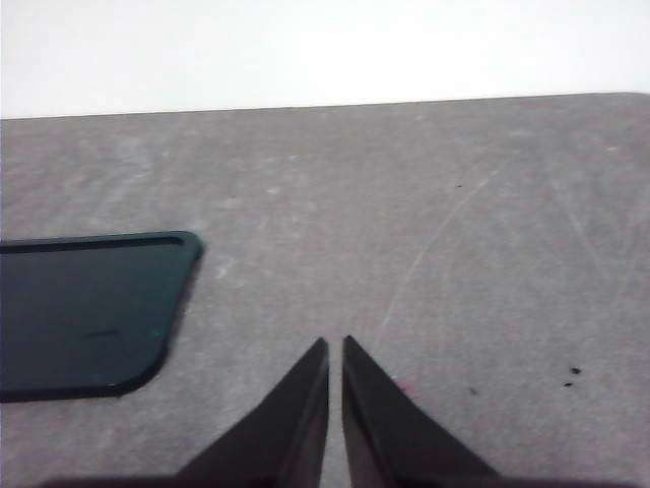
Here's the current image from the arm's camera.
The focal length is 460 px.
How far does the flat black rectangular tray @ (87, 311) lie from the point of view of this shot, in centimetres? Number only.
31.2
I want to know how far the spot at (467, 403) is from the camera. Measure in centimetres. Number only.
24.6
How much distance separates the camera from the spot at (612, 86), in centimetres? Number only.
68.5
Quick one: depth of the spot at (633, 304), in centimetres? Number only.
30.6
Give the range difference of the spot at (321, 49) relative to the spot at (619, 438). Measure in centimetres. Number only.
42.1
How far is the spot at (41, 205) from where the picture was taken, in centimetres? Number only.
44.8
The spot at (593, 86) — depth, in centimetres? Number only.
68.5
